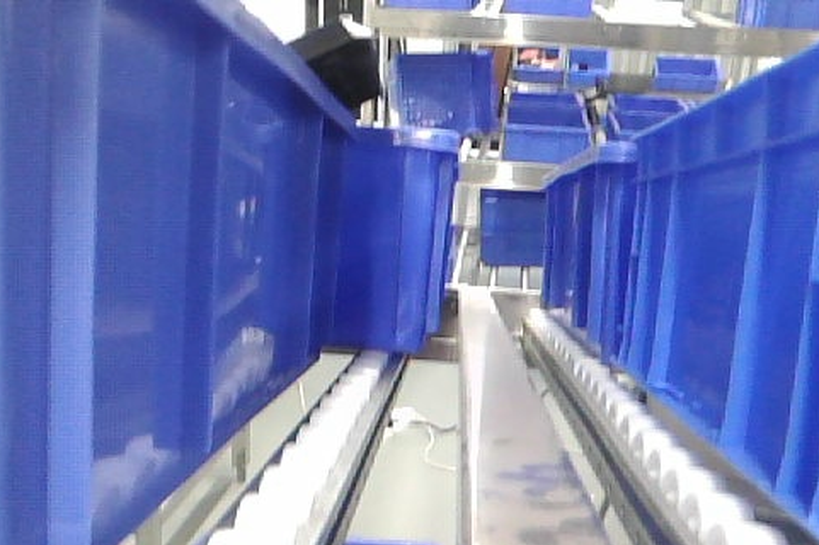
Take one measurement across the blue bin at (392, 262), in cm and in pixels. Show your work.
Actual size ≈ 16.9 cm
Endpoints: (385, 350), (403, 130)
Apparent size = √((403 - 385)² + (350 - 130)²) = 221 px
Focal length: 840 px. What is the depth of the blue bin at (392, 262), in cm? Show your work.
Distance from the camera = focal length × actual size / apparent size = 840 × 16.9 / 221 = 64.2 cm
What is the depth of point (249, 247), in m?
0.38
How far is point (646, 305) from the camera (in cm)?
52.6
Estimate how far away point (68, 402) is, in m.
0.20
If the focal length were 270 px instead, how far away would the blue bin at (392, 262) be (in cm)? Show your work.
Distance from the camera = focal length × actual size / apparent size = 270 × 16.9 / 221 = 20.6 cm
